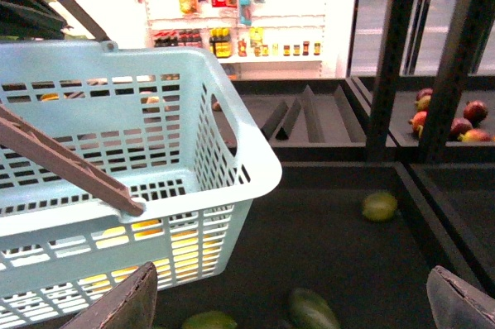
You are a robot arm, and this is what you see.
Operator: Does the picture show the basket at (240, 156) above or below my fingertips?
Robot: above
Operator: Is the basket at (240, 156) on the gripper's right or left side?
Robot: left
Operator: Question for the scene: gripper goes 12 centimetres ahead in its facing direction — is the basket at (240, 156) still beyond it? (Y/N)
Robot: Y
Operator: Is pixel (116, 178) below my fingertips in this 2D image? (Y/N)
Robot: N
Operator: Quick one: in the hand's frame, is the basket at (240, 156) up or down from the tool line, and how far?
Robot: down by 5.8 centimetres
